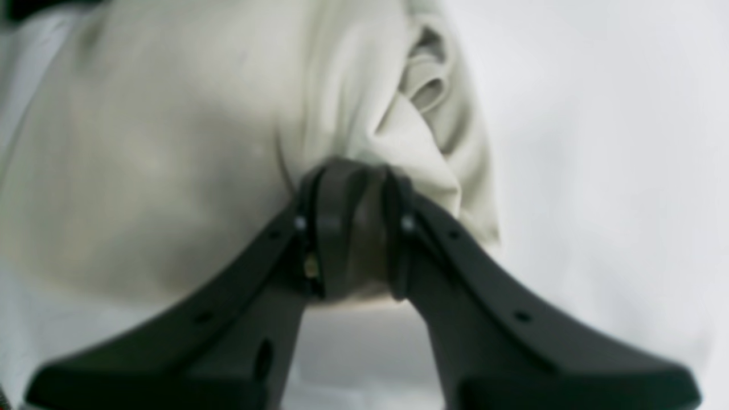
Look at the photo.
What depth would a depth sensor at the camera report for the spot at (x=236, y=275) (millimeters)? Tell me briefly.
I'd estimate 69 millimetres.
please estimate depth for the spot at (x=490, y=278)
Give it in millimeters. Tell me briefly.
The spot at (x=490, y=278) sits about 66 millimetres away.
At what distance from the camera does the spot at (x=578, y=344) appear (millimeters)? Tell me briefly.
That's 50 millimetres.
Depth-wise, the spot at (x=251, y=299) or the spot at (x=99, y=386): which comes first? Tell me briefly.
The spot at (x=99, y=386) is closest.
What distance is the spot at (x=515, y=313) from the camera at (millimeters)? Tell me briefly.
Its depth is about 57 millimetres.
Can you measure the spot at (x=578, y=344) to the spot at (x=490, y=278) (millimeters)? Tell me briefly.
They're about 19 millimetres apart.
